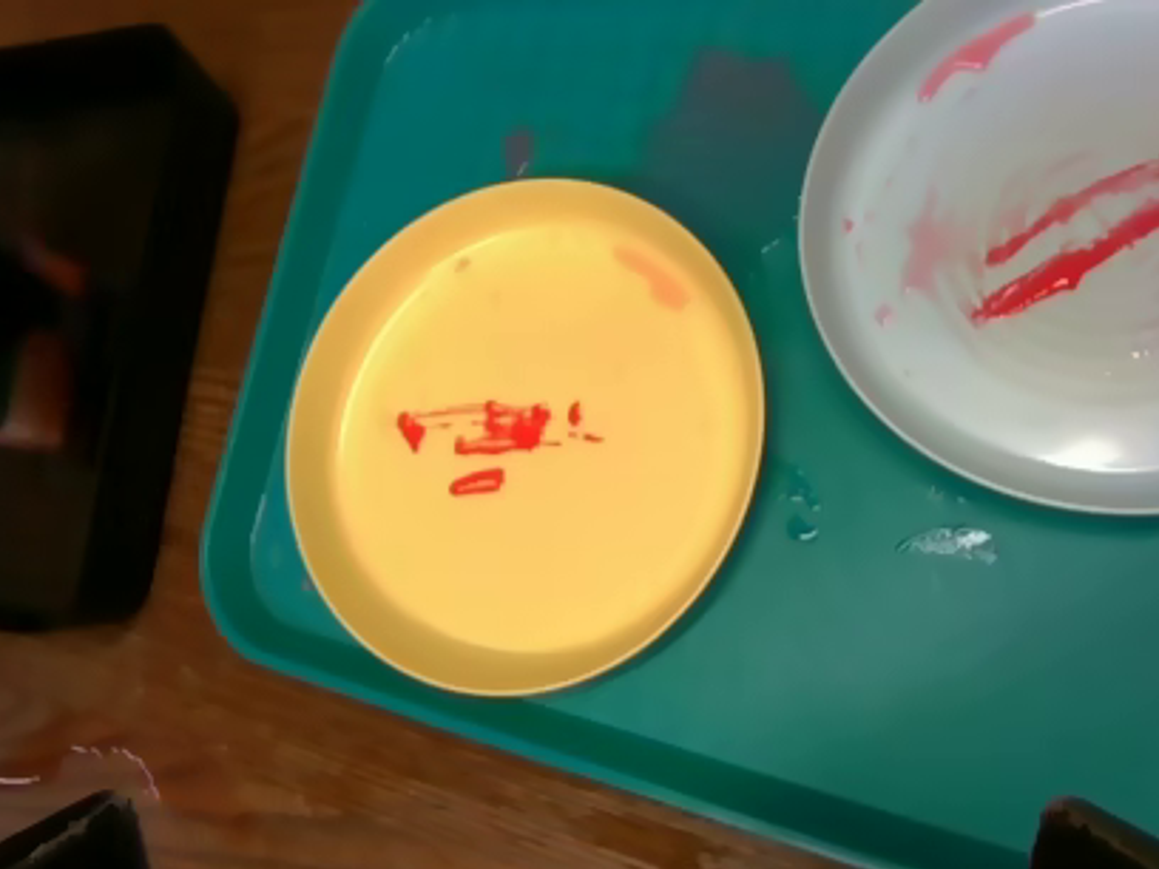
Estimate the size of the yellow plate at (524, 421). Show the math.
Real span: about 18.9 cm
Opposite edges: (407, 672), (642, 202)
Apparent span = sqrt((642 - 407)^2 + (672 - 202)^2) = 525 px
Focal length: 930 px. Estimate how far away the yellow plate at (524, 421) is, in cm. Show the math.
Distance from the camera = focal length * real span / apparent span = 930 * 18.9 / 525 = 33.5 cm
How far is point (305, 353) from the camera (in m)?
0.391
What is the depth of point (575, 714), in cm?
32.2
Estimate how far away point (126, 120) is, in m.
0.455
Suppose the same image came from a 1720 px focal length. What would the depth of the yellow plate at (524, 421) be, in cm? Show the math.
Distance from the camera = focal length * real span / apparent span = 1720 * 18.9 / 525 = 61.9 cm
